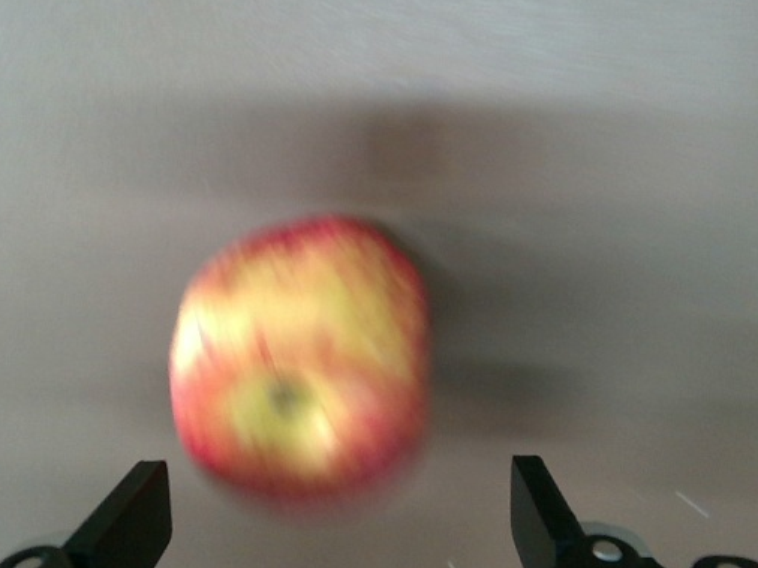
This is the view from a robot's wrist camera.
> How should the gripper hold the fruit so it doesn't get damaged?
Gently, around its sides, without squeezing hard
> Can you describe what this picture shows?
A slightly blurry red and yellow apple sits on a plain grayish surface, with two black gripper fingers at the bottom of the view.
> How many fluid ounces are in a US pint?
There are 16 US fluid ounces in a US pint.
> How big is the gap between the gripper tips and the apple at pixel (300, 354)?
Approx. 0.052 m
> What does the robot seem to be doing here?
Probably reaching to pick up an apple
